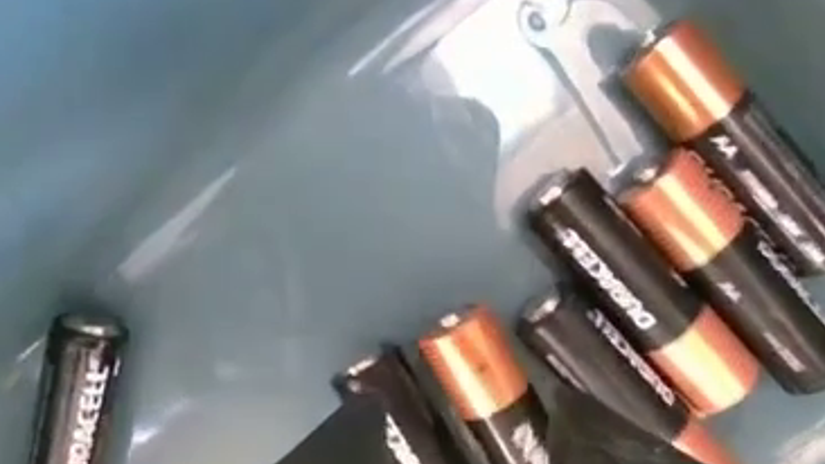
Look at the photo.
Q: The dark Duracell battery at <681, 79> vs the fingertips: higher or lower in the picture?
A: The dark Duracell battery at <681, 79> is higher in the picture.
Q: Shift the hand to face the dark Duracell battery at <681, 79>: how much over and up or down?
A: To face the dark Duracell battery at <681, 79> head-on, the hand should translate 1.4 inches right and 1.9 inches up.
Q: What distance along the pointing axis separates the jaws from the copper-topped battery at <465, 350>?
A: The fingertips would draw level with the copper-topped battery at <465, 350> after a forward move of 0.6 inches.
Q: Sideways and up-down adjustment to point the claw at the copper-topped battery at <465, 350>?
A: In the wrist camera view, aligning the jaws with the copper-topped battery at <465, 350> takes a move of 0.1 inches right and 0.2 inches up.
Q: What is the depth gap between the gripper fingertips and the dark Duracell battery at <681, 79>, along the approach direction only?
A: Counting only the direction the gripper points, the dark Duracell battery at <681, 79> is ahead of the jaw tips by 0.9 inches.
